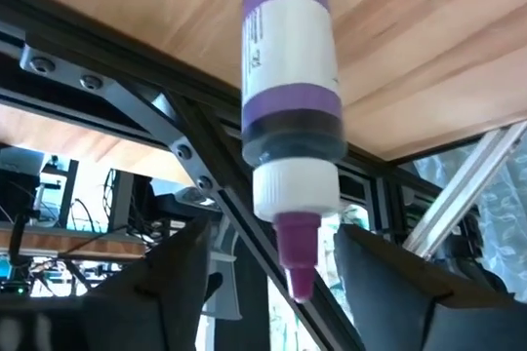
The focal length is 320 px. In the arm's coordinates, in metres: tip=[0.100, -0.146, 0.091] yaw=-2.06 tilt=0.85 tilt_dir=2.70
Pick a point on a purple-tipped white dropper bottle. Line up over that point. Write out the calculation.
Purple-tipped white dropper bottle: pixel (290, 137)
Where the gripper would land: (256, 18)
Offset right in the image ≈ 0.003 m
Offset up in the image ≈ 0.028 m, after correcting for the viewing angle (in raw pixels, the point is below the landing spot)
Image right, in the arm's axes = (cos(yaw), sin(yaw)) = (cos(-2.06), sin(-2.06)) = (-0.470, -0.883)
Image up, in the arm's axes = (-sin(yaw), cos(yaw)) = (0.883, -0.470)
Move = offset right × image right + offset up × image up = 0.003 × (-0.470, -0.883) + 0.028 × (0.883, -0.470) = (0.023, -0.016) m
Goal = tip + move = (0.100, -0.146) + (0.023, -0.016) = (0.123, -0.162) m
Length of the move = √(0.023² + (-0.016)²) = 0.028 m
Lined up already (within 0.02 m)? 0.028 ≥ 0.02, so no
